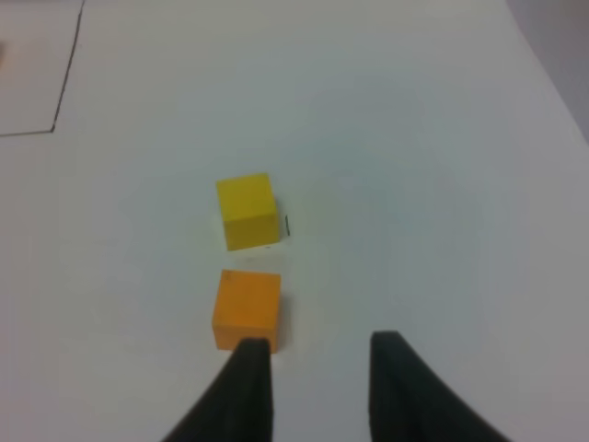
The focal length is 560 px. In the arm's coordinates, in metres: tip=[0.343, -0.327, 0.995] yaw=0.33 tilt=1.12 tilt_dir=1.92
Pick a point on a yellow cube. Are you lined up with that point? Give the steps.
Yellow cube: at (247, 212)
Going straight down, the gripper lands: below the image
Offset right in the image ≈ -0.036 m
Offset up in the image ≈ 0.219 m
Image right, in the arm's axes = (cos(yaw), sin(yaw)) = (cos(0.33), sin(0.33)) = (0.946, 0.324)
Image up, in the arm's axes = (-sin(yaw), cos(yaw)) = (-0.324, 0.946)
Move = offset right × image right + offset up × image up = -0.036 × (0.946, 0.324) + 0.219 × (-0.324, 0.946) = (-0.105, 0.196) m
Target = tip + move = (0.343, -0.327) + (-0.105, 0.196) = (0.238, -0.131) m
Length of the move = √((-0.105)² + 0.196²) = 0.222 m
Lined up (within 0.02 m)? 0.222 ≥ 0.02, so no
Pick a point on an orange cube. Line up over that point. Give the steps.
Orange cube: at (247, 308)
Going straight down, the gripper lands: below the image
Offset right in the image ≈ -0.033 m
Offset up in the image ≈ 0.141 m
Image right, in the arm's axes = (cos(yaw), sin(yaw)) = (cos(0.33), sin(0.33)) = (0.946, 0.324)
Image up, in the arm's axes = (-sin(yaw), cos(yaw)) = (-0.324, 0.946)
Move = offset right × image right + offset up × image up = -0.033 × (0.946, 0.324) + 0.141 × (-0.324, 0.946) = (-0.077, 0.123) m
Target = tip + move = (0.343, -0.327) + (-0.077, 0.123) = (0.266, -0.204) m
Length of the move = √((-0.077)² + 0.123²) = 0.145 m
Already lined up (within 0.02 m)? 0.145 ≥ 0.02, so no
